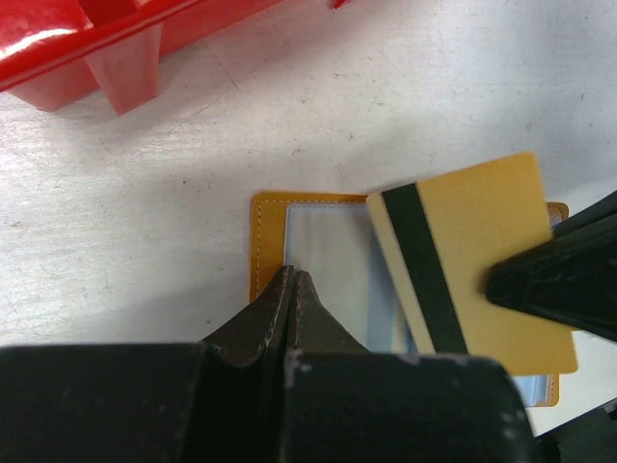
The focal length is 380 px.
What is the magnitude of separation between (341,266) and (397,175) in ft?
0.16

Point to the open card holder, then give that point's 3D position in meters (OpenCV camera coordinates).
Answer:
(268, 249), at (-0.015, 0.005, 0.152)

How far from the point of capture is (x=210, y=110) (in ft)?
0.45

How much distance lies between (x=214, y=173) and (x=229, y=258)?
33mm

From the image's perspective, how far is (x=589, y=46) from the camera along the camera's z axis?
0.20 meters

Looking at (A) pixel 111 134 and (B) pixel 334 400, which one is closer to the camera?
(B) pixel 334 400

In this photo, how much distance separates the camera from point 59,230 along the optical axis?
0.12 meters

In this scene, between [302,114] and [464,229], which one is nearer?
[464,229]

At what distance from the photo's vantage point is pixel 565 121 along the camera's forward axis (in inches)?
8.09

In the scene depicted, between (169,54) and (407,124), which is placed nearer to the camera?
(169,54)

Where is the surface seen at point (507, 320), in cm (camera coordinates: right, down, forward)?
(7.1, 3.0, 13.3)

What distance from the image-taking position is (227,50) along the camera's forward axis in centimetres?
13.5

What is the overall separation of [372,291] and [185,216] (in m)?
0.09

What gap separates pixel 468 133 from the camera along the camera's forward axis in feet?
0.59

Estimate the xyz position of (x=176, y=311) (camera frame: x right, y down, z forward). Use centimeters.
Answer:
(-4.9, 2.8, 14.3)

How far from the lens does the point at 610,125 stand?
0.722 ft

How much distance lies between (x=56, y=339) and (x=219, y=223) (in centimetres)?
6.8

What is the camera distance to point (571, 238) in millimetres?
114

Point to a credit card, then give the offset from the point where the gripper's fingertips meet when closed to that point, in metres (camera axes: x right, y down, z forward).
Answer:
(472, 253), offset (0.061, -0.011, -0.021)
